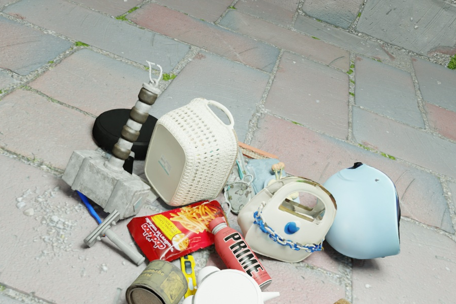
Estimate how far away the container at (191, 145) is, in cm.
107.2
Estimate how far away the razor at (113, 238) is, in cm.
94.0
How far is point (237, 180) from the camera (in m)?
1.173
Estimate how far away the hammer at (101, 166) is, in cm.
99.5
